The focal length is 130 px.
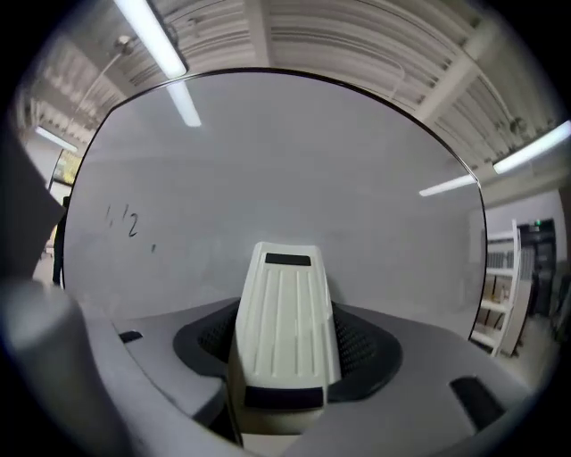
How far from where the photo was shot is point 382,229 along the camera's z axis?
0.386 feet

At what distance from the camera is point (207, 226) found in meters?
0.111

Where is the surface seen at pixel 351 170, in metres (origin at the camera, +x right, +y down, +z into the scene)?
(0.065, -0.060, 0.121)

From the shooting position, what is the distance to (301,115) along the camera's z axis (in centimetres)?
12.4

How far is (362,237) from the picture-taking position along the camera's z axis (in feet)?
0.380

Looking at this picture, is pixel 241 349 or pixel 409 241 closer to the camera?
pixel 241 349

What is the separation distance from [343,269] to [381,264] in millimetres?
43

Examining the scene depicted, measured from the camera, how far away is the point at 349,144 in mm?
124

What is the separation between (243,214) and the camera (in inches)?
4.45

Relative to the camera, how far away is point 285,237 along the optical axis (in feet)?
0.371

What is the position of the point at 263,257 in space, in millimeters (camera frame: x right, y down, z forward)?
(-17, 20, 96)

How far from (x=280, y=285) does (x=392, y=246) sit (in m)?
0.117

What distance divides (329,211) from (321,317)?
0.274 feet

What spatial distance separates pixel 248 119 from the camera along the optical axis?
120mm

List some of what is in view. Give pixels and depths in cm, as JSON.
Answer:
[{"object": "white ribbed plastic eraser", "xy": [285, 312], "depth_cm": 7.1}]

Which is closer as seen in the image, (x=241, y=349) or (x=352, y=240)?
(x=241, y=349)

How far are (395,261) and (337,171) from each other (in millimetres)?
109
